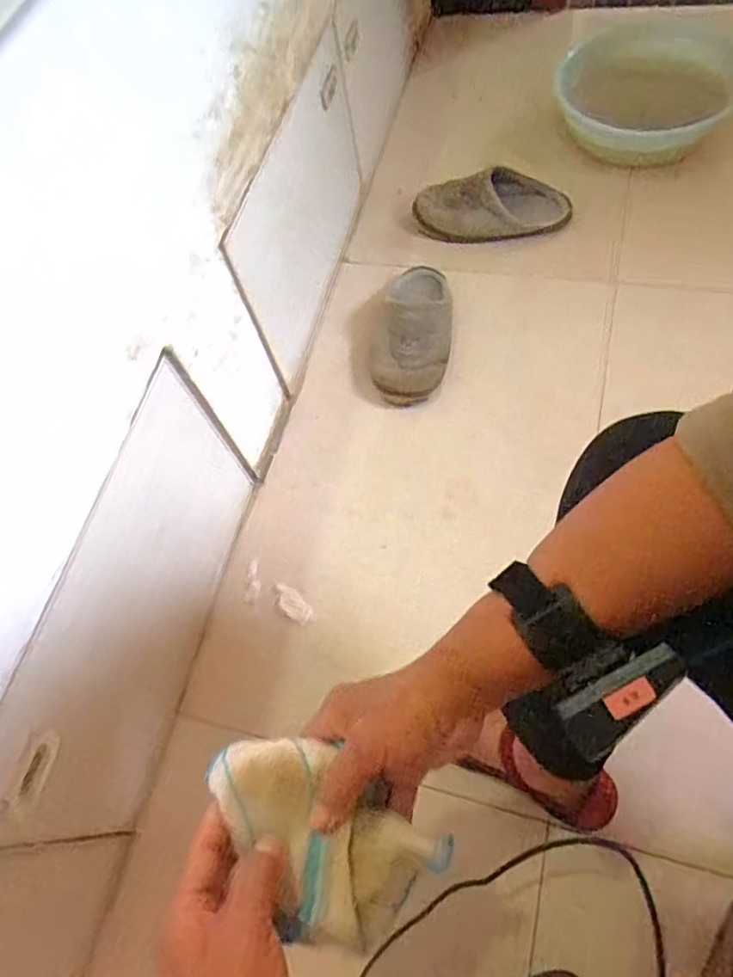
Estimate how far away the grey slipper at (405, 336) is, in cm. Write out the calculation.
Opposite edges: (420, 265), (402, 406)
Real size across the view ≈ 22.4 cm
Apparent size = √((420 − 402)² + (406 − 265)²) = 142 px
Focal length ≈ 610 px
Distance from the camera = focal length × real size ÷ apparent size = 610 × 22.4 ÷ 142 = 96.2 cm
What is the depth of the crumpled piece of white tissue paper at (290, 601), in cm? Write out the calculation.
Opposite edges: (274, 585), (310, 621)
Real size across the view ≈ 6.9 cm
Apparent size = √((310 − 274)² + (621 − 585)²) = 51 px
Distance from the camera = focal length × real size ÷ apparent size = 610 × 6.9 ÷ 51 = 82.5 cm
